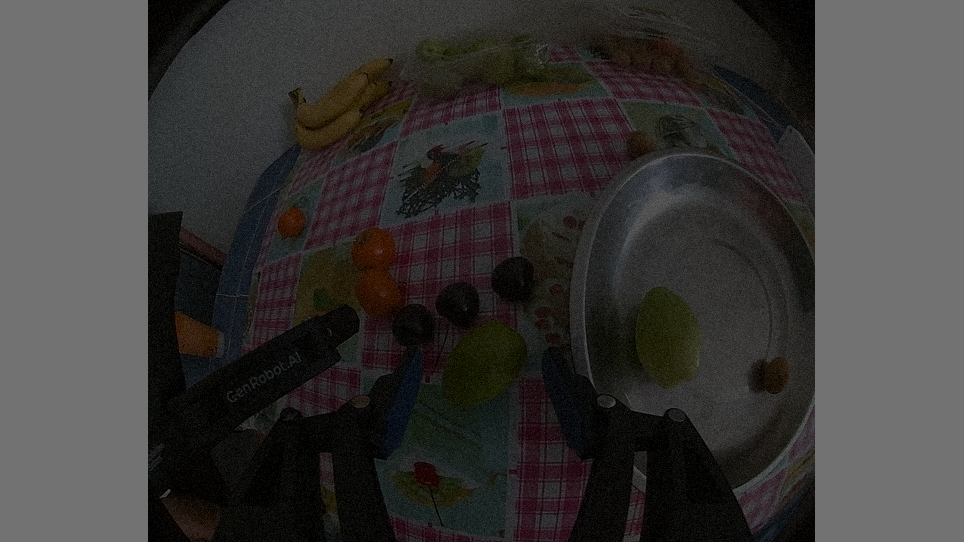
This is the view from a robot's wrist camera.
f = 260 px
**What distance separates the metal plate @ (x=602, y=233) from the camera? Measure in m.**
0.131

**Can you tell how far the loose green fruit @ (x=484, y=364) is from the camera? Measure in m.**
0.126

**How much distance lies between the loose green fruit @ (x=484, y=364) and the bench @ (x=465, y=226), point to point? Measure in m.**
0.109

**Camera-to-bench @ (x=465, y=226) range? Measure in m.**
0.191

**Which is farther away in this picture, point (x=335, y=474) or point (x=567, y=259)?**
point (x=567, y=259)

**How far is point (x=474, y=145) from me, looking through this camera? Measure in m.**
0.217

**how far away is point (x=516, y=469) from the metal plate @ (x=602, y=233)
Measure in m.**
0.151

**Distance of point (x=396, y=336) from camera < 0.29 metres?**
yes

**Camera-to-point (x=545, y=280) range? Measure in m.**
0.162

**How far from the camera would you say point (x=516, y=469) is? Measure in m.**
0.128

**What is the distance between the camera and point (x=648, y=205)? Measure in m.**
0.142

